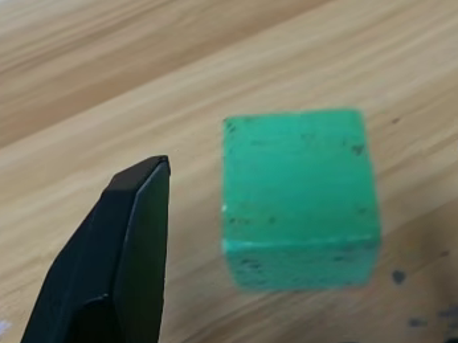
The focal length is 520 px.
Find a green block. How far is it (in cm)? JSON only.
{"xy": [299, 187], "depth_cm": 13.6}
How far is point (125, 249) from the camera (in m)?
0.085
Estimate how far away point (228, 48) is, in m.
0.217
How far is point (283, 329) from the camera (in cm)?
15.5
